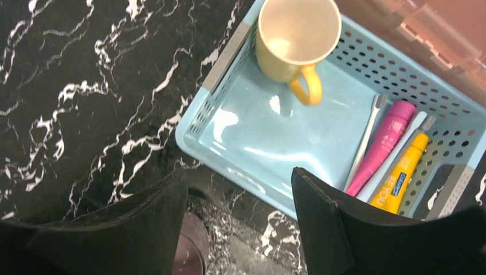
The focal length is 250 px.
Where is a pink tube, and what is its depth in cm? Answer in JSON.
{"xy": [394, 124], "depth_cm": 31.9}
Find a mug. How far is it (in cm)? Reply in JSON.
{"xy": [299, 23], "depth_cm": 28.5}
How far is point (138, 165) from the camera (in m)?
0.327
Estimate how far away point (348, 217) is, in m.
0.072
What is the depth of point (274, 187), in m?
0.335
